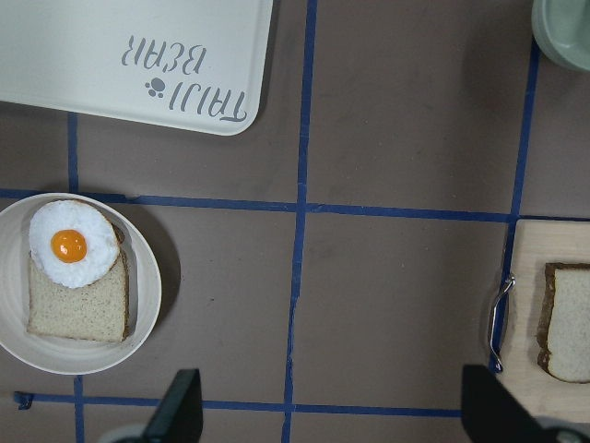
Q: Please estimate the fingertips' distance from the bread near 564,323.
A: 42.4 centimeters
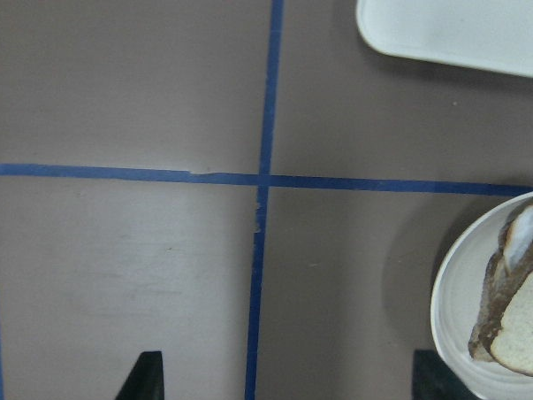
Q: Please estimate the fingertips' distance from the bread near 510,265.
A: 27.8 centimeters
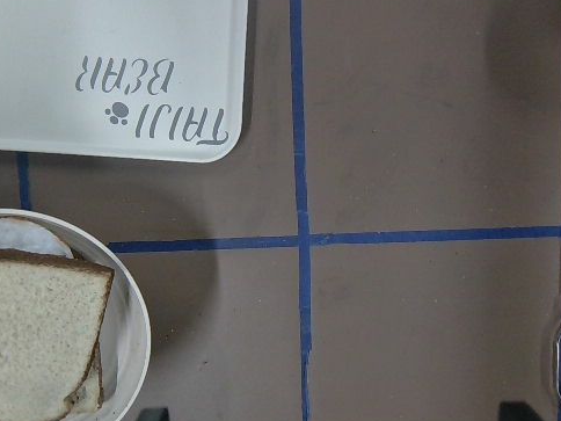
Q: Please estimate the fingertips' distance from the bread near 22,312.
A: 35.2 centimeters
